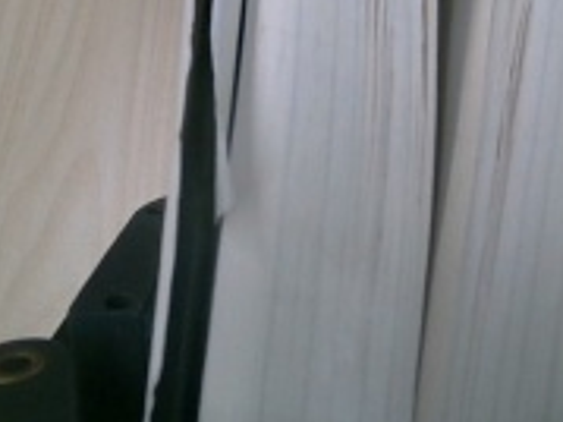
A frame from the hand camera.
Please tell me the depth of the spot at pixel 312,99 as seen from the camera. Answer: Approx. 0.067 m
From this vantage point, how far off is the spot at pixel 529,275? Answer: Approx. 0.063 m
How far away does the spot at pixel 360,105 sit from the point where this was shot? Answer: Approx. 0.066 m
